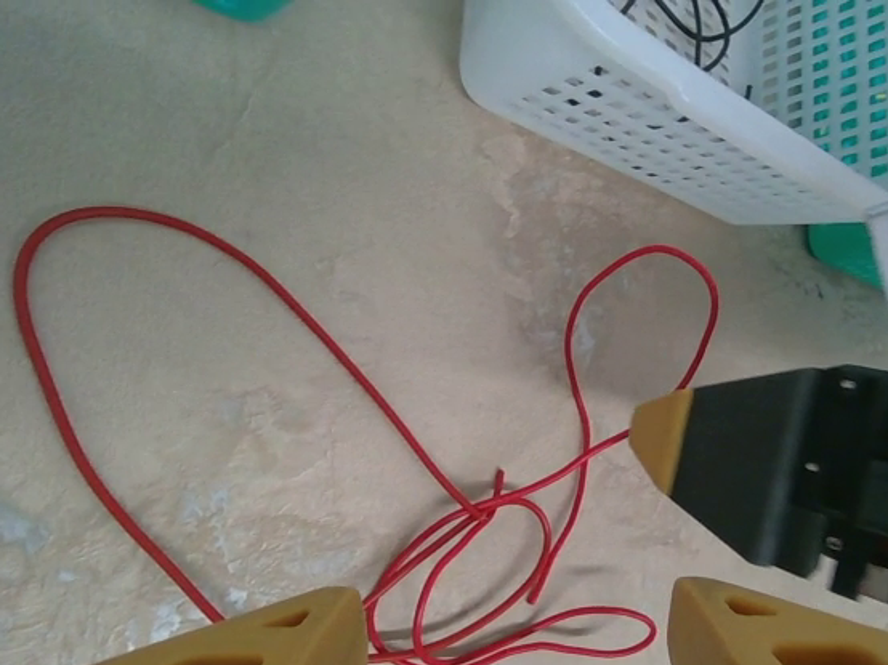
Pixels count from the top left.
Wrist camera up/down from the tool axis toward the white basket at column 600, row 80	up
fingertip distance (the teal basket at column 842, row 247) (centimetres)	38.3
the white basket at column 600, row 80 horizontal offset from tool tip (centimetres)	right: 2.8
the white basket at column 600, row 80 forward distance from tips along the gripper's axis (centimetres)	15.5
